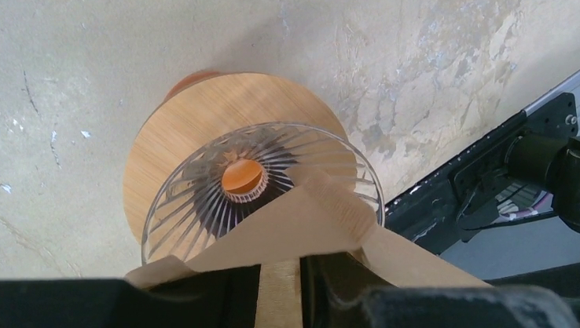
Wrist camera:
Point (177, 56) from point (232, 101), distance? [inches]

Best guess: 5.7in.

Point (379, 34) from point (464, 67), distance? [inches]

Best guess: 4.6in.

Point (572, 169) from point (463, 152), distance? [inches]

Best guess: 4.3in.

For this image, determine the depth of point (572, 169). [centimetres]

Around 31.8cm.

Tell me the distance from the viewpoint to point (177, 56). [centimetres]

Somewhere near 27.4cm.

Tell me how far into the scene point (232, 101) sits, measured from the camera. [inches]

Approximately 6.2in.

